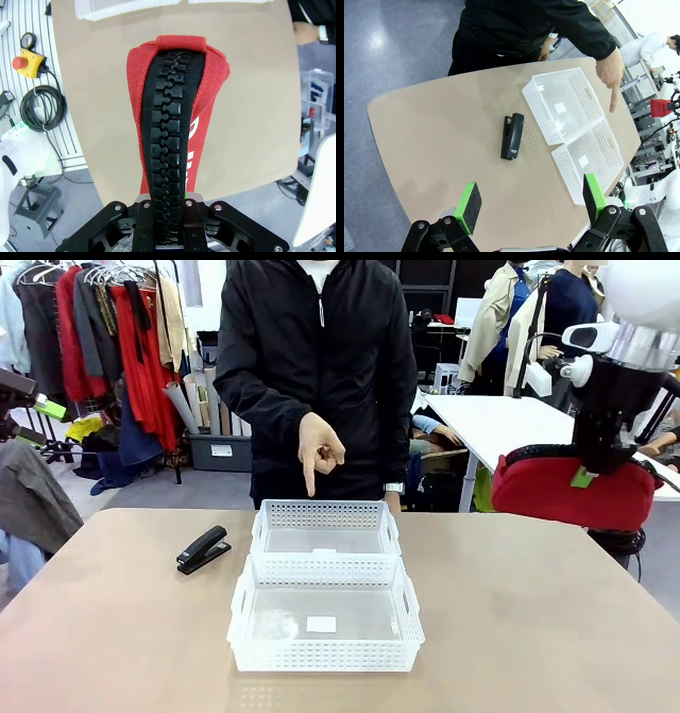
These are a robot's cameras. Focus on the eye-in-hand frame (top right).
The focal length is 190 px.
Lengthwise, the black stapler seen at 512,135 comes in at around 116 millimetres.
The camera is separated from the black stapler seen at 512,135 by 461 millimetres.
